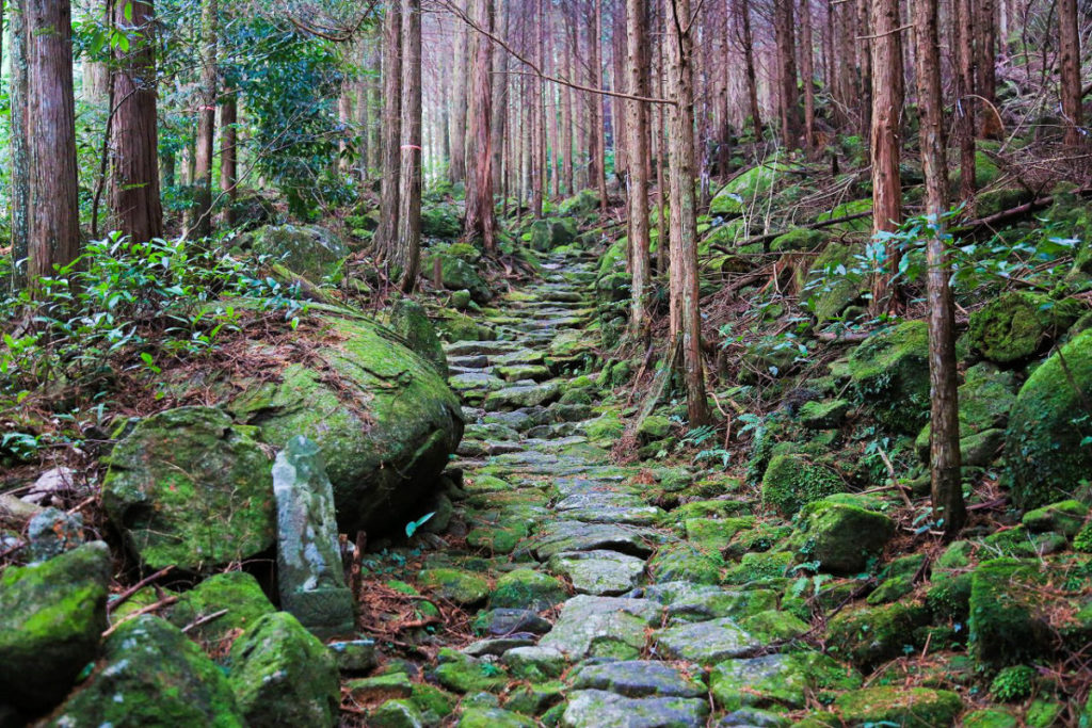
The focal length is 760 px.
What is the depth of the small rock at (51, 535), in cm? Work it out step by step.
Edge pixels: (26, 535), (84, 535)
Actual size: about 21.3 cm
Size in pixels = 84 - 26 = 58 px
Depth = focal length * actual size / size in pixels = 760 * 21.3 / 58 = 279.1 cm
